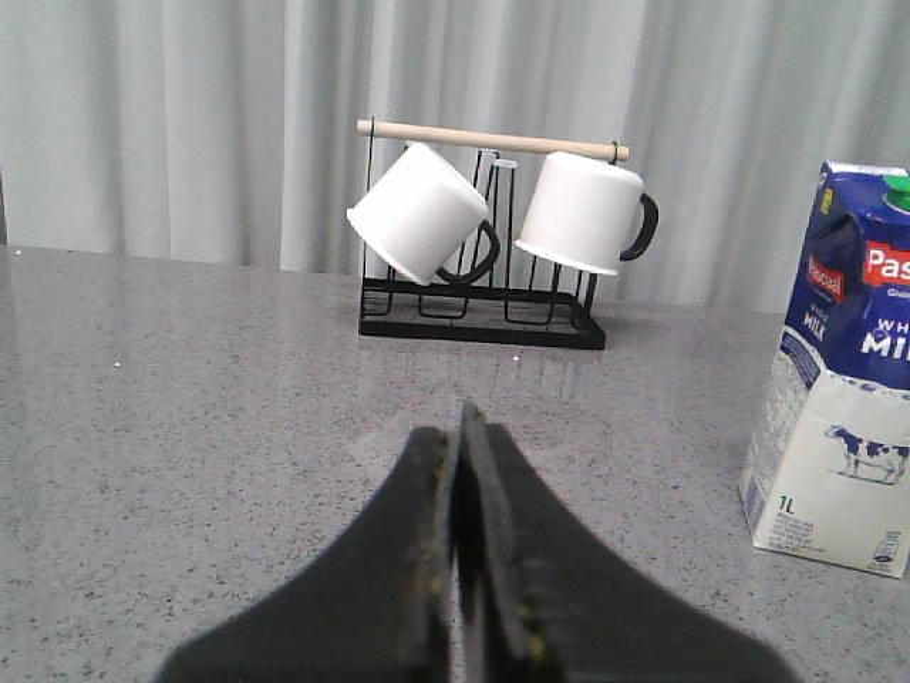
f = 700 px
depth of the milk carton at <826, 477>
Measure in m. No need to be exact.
0.35 m
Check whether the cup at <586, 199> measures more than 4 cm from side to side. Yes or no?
yes
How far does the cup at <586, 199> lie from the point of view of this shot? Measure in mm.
564 mm
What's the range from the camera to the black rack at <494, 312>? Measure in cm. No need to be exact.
71 cm
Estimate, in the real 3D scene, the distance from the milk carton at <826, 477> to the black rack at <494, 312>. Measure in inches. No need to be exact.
16 in
